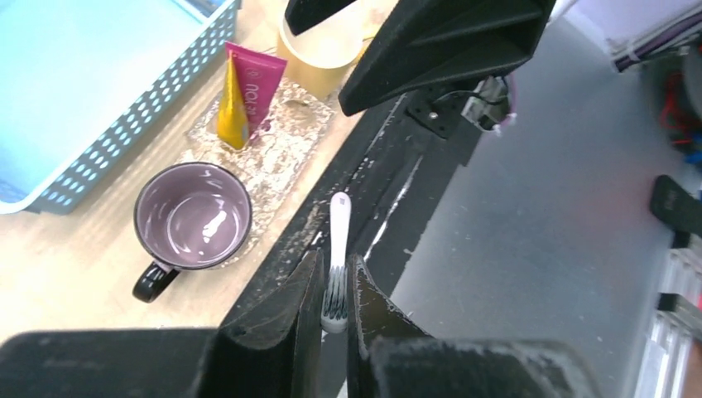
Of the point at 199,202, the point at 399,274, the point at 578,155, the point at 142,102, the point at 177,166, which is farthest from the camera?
the point at 578,155

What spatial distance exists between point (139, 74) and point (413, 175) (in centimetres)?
33.4

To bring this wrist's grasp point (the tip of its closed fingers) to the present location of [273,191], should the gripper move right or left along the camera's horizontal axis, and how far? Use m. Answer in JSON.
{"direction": "left", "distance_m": 0.066}

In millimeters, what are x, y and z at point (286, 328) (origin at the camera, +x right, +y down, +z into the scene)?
(-14, 26, 71)

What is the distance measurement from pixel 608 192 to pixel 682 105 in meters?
0.221

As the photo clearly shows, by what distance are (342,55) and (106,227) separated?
0.956 ft

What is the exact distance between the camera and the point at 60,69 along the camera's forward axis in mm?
358

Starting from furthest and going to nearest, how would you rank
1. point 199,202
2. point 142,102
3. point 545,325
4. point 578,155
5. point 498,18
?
point 578,155 > point 545,325 > point 199,202 > point 142,102 > point 498,18

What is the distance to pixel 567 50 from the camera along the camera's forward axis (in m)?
0.605

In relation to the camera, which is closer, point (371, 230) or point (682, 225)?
point (371, 230)

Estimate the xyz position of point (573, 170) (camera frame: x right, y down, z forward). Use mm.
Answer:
(338, -47, 550)

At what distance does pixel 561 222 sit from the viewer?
523 mm

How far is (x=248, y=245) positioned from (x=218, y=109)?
149mm

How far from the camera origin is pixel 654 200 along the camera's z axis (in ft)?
1.919

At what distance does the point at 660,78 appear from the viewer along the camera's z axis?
0.665 m

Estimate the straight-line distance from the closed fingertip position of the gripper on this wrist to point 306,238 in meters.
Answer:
0.264

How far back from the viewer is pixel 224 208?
0.371 metres

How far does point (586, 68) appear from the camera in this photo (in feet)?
2.003

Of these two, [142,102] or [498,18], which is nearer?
[498,18]

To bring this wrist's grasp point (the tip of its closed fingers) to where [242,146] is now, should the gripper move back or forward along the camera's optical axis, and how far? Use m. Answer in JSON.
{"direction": "forward", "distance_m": 0.174}

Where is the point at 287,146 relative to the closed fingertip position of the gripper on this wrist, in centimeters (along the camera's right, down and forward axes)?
(-5.6, -7.5, 18.5)

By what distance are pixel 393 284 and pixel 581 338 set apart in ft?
0.977

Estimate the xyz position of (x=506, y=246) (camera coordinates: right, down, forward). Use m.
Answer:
(0.204, 0.062, 0.483)

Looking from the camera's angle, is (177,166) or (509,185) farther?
(509,185)

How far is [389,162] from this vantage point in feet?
1.493

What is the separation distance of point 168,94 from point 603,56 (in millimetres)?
704

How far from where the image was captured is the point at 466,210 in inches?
18.62
